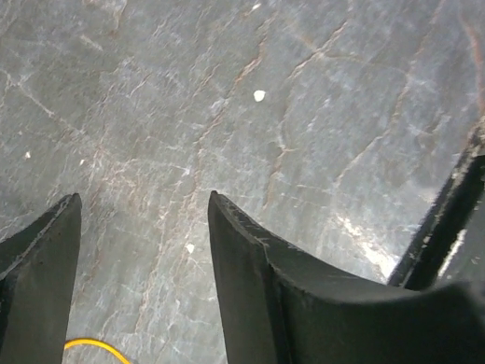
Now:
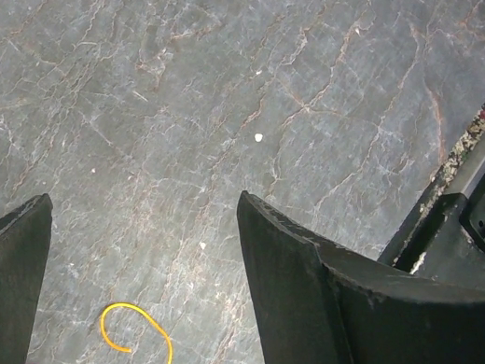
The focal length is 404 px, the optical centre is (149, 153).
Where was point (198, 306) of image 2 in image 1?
[187, 330]
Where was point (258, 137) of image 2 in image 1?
[259, 95]
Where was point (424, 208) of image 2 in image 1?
[458, 174]
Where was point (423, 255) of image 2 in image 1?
[463, 233]
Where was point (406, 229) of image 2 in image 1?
[440, 202]
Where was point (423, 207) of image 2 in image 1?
[457, 173]
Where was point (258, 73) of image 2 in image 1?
[256, 7]
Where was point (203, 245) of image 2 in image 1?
[191, 247]
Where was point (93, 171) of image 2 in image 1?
[28, 155]
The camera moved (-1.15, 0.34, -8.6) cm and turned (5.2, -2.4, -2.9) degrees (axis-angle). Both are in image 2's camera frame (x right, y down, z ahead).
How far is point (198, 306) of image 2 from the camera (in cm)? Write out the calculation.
In image 1: (187, 330)
Lens distortion: small
Corrected for the turn = (187, 330) rotated by (-5.2, 2.4, 2.9) degrees = (196, 379)
Parallax in y = 379 - 306 = 73 px
Pixels from centre = 379 - 153 = 226 px
Depth = (focal length · move down - pixels from centre · move ahead) / parallax = (404 · 0.34 - 226 · (-8.6)) / 73 = (137.36 - (-1943.6)) / 73 = 2080.96 / 73 = 28.5 cm
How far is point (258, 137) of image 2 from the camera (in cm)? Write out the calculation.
In image 1: (259, 95)
Lens distortion: small
Corrected for the turn = (259, 95) rotated by (-5.2, 2.4, 2.9) degrees = (278, 138)
Parallax in x = 278 - 258 = 20 px
Pixels from centre = 278 - 149 = 129 px
Depth = (focal length · move right - pixels from centre · move ahead) / parallax = (404 · (-1.15) - 129 · (-8.6)) / 20 = (-464.6 - (-1109.4)) / 20 = 644.8 / 20 = 32.2 cm
